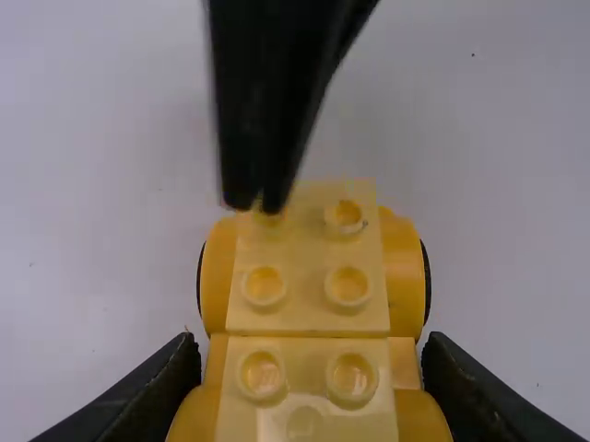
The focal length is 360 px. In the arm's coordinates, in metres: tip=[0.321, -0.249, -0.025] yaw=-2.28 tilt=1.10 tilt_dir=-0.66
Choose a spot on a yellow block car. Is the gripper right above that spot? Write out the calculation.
Yellow block car: at (309, 308)
Where the gripper would land: (304, 354)
Error right in the image ≈ 0.004 m
Error up in the image ≈ -0.002 m
Image right, in the arm's axes = (cos(yaw), sin(yaw)) = (cos(-2.28), sin(-2.28)) = (-0.651, -0.759)
Image up, in the arm's axes = (-sin(yaw), cos(yaw)) = (0.759, -0.651)
Move = error right × image right + error up × image up = 0.004 × (-0.651, -0.759) + (-0.002) × (0.759, -0.651) = (-0.004, -0.002) m
Target = tip + move = (0.321, -0.249) + (-0.004, -0.002) = (0.317, -0.251) m
Length of the move = √((-0.004)² + (-0.002)²) = 0.004 m
Lined up (within 0.02 m)? 0.004 < 0.02, so yes
